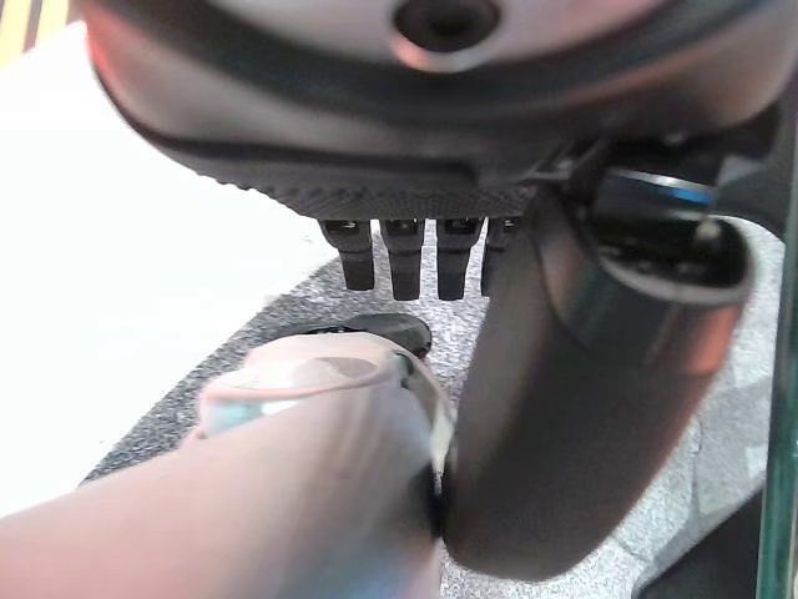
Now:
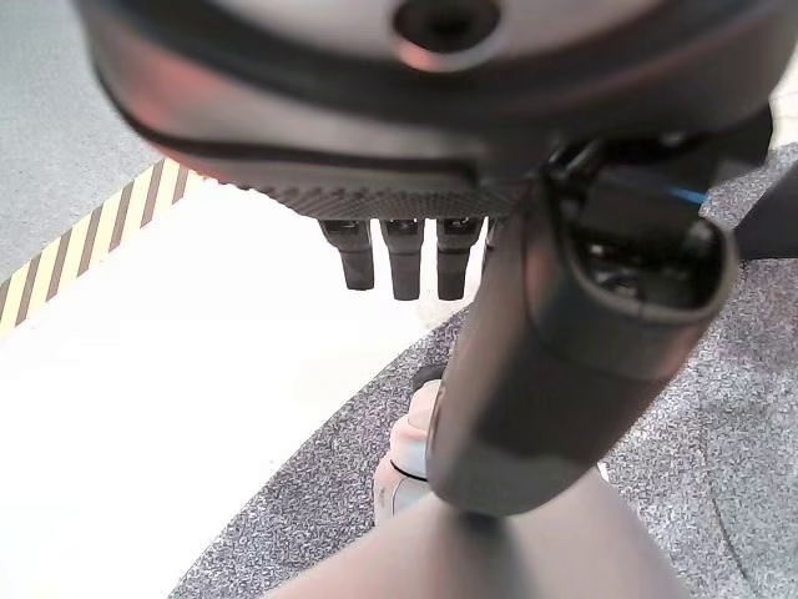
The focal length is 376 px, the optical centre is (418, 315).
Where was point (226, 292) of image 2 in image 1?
[21, 237]
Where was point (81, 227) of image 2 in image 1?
out of view
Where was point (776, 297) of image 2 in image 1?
hidden
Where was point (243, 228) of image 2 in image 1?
[41, 154]
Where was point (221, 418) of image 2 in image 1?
[26, 395]
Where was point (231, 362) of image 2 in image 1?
[34, 326]
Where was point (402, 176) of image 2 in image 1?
on the gripper
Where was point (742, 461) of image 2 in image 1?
hidden
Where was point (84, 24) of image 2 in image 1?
on the gripper
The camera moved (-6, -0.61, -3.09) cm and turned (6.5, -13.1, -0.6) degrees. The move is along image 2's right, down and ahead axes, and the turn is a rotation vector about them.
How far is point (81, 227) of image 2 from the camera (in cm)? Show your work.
In image 1: out of view, so can't triangulate
Depth by eye ≈ 58.7 cm
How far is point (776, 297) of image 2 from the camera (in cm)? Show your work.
In image 1: hidden, so can't triangulate
Depth by eye ≈ 49.9 cm
